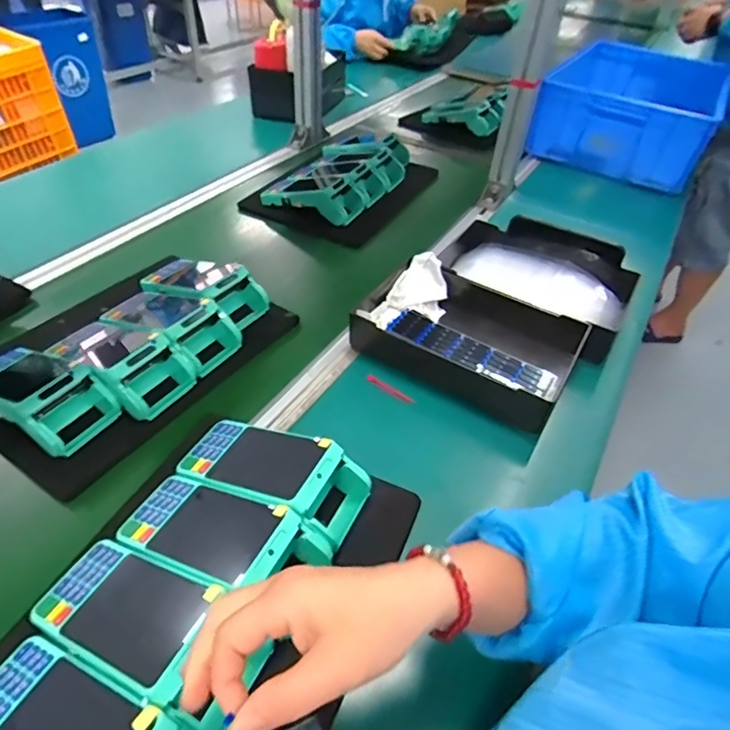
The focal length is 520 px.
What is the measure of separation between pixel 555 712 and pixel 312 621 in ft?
0.43

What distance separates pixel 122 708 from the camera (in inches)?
12.37

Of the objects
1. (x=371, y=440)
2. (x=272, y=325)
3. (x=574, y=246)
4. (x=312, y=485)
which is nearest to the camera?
(x=312, y=485)

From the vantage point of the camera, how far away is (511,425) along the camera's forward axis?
570 millimetres

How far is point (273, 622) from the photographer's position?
0.825ft

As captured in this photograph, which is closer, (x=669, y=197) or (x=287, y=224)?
(x=287, y=224)

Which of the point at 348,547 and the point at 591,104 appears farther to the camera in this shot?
the point at 591,104

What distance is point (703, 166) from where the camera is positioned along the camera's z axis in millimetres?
1365

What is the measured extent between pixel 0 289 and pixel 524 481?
0.70 metres

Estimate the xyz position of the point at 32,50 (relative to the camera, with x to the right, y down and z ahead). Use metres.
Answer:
(-0.872, -0.826, 1.353)

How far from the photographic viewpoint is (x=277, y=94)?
112.5 centimetres

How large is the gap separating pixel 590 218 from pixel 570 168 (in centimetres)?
14.2

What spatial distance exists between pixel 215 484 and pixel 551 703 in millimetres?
302

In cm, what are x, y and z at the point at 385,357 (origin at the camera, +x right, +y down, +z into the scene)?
(2.4, -0.8, 61.5)

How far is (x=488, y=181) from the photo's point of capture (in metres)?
0.95

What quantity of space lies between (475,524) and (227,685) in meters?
0.17

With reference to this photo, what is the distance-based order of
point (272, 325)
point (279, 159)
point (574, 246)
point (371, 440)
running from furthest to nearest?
point (279, 159) > point (574, 246) > point (272, 325) > point (371, 440)

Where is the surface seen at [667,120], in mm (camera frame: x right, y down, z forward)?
(561, -453, 955)

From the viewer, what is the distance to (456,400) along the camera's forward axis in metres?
0.59

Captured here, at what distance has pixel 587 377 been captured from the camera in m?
0.66

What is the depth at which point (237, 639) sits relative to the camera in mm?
250

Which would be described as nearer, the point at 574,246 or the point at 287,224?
the point at 574,246

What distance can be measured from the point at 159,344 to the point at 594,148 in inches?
36.35
